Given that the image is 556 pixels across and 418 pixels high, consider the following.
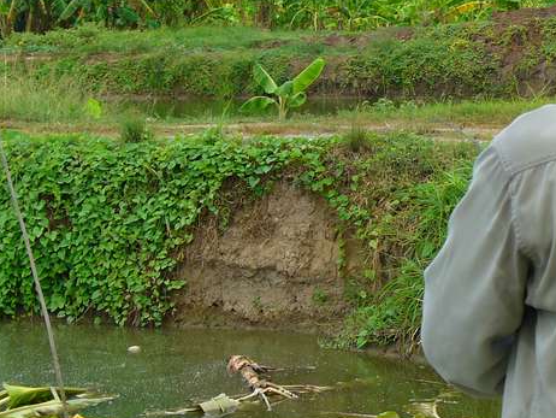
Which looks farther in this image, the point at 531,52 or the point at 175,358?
the point at 531,52

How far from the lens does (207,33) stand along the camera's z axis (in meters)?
20.7

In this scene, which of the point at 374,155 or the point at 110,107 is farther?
the point at 110,107

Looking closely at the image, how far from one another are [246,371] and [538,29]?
462 inches

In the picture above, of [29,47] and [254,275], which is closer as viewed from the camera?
[254,275]

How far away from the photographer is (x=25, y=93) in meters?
12.9

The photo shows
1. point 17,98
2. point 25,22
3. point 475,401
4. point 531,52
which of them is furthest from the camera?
point 25,22

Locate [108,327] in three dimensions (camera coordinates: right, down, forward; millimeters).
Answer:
(-1220, 848, 8116)

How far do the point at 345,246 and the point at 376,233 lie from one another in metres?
0.40

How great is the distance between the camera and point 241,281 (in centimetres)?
815

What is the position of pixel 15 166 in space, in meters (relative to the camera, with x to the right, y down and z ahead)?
(-1.97, -0.32, 8.38)

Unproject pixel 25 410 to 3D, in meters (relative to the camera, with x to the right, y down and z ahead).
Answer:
(-1.28, 1.02, 5.76)

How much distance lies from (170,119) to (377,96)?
5.46m

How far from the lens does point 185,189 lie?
8059mm

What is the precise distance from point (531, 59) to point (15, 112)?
795 cm

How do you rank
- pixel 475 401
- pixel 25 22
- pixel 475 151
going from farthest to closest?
pixel 25 22 > pixel 475 151 > pixel 475 401

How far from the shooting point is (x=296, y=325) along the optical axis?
795 centimetres

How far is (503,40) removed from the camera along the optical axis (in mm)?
17008

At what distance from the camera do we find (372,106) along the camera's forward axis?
47.3 feet

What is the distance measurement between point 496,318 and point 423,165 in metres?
6.10

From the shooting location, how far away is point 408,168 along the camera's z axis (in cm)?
767

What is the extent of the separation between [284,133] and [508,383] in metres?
8.65

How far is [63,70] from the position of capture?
18328mm
